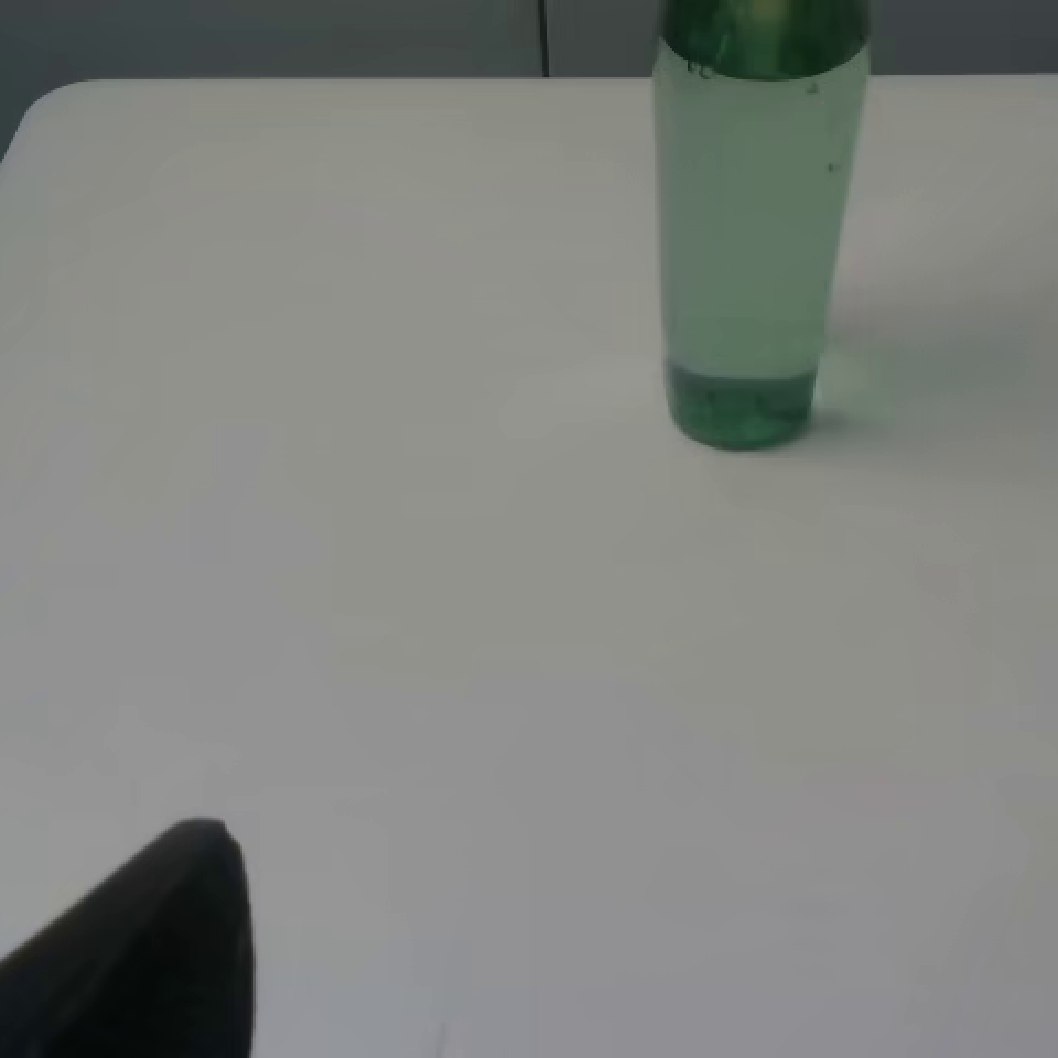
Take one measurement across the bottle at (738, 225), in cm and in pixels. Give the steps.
Physical size ≈ 5.5 cm
Endpoints: (660, 225), (840, 225)
Size in pixels = 840 − 660 = 180 px
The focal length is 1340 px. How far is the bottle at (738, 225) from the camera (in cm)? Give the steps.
Distance = focal length × physical size ÷ size in pixels = 1340 × 5.5 ÷ 180 = 40.9 cm
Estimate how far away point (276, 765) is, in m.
0.404
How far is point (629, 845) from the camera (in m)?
0.378
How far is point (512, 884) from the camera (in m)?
0.371
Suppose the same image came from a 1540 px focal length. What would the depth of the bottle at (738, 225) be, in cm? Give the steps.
Distance = focal length × physical size ÷ size in pixels = 1540 × 5.5 ÷ 180 = 47.1 cm
